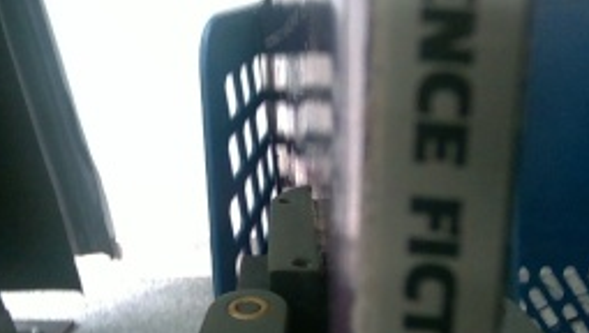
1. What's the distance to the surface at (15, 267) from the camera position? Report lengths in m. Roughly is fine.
Close to 1.36 m.
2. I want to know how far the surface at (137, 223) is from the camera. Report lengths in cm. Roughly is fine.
It's 182 cm away.
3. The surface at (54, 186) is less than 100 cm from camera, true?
No
